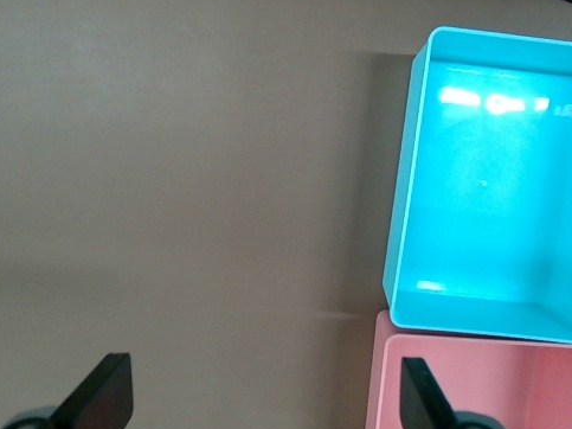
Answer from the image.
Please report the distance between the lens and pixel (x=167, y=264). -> 60.4 centimetres.
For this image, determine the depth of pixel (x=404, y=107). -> 56.8 centimetres.
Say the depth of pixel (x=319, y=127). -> 57.3 centimetres.
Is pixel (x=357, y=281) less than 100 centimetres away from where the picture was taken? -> Yep.
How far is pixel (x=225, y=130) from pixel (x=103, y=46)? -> 18.1 centimetres.
